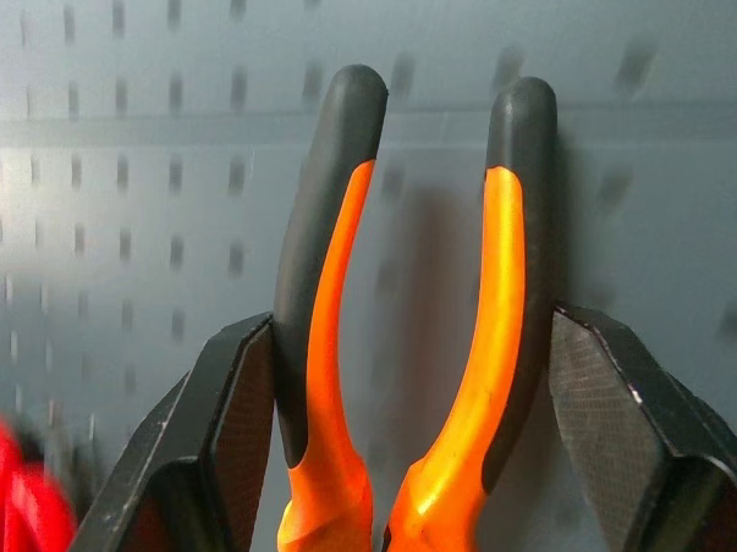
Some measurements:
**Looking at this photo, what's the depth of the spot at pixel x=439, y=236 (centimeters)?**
approximately 11.7 centimetres

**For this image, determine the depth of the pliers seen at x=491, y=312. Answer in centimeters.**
approximately 8.7 centimetres

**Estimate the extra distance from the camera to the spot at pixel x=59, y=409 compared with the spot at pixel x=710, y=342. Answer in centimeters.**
approximately 7.7 centimetres

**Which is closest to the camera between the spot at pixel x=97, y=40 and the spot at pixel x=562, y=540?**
the spot at pixel x=562, y=540

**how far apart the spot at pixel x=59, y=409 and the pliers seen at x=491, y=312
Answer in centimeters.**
approximately 16.7 centimetres

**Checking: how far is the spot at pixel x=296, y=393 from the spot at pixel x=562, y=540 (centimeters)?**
approximately 6.5 centimetres

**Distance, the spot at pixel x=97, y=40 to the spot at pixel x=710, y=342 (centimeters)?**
approximately 19.1 centimetres

